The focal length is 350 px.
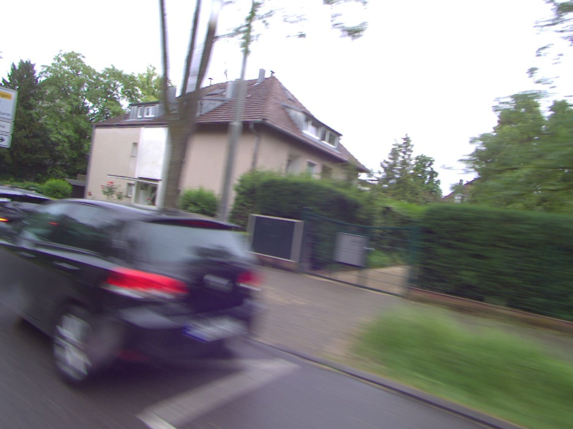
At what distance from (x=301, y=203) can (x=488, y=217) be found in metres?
4.84

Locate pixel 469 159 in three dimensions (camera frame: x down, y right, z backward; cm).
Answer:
(-174, 599, -1128)

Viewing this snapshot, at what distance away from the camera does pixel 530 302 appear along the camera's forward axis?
6512mm

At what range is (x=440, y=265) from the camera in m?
7.43

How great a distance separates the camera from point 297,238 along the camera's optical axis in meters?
9.41

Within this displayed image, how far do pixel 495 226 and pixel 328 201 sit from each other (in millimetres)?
4222

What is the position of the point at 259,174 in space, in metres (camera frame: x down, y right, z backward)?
(-1.78, -1.22, -16.53)

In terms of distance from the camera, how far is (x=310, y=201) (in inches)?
394

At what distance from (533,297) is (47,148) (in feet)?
129

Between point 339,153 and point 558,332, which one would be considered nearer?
point 558,332

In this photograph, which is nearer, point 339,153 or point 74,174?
point 339,153

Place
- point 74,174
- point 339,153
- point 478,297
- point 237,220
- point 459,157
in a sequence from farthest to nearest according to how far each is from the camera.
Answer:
point 74,174 > point 339,153 > point 237,220 > point 459,157 > point 478,297

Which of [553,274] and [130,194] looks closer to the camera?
[553,274]

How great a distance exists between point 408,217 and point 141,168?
16975 millimetres

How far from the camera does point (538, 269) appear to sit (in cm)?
650

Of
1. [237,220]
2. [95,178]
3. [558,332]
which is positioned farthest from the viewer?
[95,178]

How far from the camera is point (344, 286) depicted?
27.9 ft

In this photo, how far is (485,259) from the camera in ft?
23.1

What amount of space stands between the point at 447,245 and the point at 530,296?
5.80ft

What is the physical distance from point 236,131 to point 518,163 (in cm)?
852

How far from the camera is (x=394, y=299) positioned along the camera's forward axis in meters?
7.63

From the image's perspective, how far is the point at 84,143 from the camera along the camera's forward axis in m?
35.1

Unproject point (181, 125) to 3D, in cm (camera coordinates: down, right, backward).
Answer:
(-174, -213, -738)
